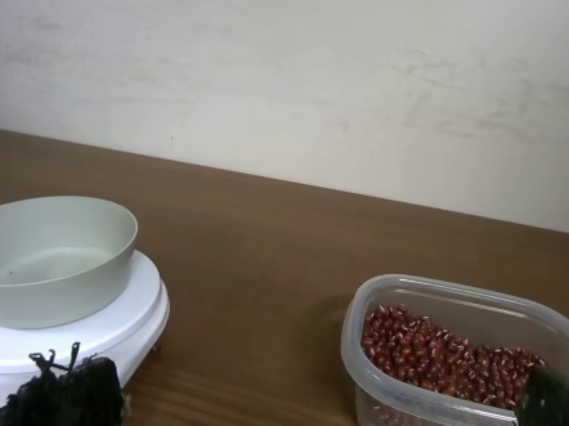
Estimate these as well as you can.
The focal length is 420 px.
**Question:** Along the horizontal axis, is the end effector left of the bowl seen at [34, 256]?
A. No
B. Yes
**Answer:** A

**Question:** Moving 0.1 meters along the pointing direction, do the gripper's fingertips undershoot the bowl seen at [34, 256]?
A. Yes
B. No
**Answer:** A

